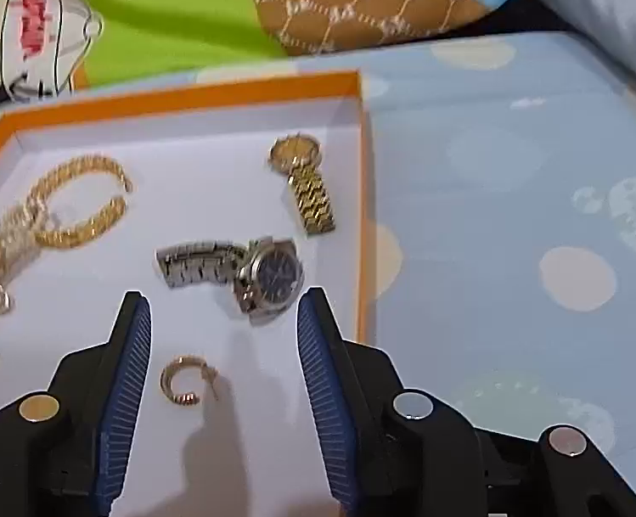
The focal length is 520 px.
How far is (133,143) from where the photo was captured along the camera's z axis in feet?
0.854

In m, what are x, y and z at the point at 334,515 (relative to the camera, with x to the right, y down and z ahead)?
(0.007, 0.073, 0.136)

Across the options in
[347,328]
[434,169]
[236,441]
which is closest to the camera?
[236,441]

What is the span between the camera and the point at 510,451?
0.079 metres

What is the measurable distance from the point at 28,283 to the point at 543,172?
23.0 cm

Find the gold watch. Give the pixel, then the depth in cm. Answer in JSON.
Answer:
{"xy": [305, 182], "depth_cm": 21.8}

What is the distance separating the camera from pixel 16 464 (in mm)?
60

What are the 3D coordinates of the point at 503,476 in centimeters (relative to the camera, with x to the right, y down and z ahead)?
(2.9, 3.4, 7.2)

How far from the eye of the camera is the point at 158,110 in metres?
0.251

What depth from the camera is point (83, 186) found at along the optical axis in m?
0.240

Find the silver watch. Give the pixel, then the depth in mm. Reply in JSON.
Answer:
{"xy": [237, 275], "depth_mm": 185}

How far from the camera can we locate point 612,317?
0.162 metres

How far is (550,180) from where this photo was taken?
208 mm

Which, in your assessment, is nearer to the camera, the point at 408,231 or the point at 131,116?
the point at 408,231

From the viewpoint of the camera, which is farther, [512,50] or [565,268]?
[512,50]

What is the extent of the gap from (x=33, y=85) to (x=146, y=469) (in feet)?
1.036

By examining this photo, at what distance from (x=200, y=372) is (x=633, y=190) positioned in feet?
0.615

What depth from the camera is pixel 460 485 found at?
0.219 ft

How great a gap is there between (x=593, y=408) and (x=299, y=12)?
0.290 meters
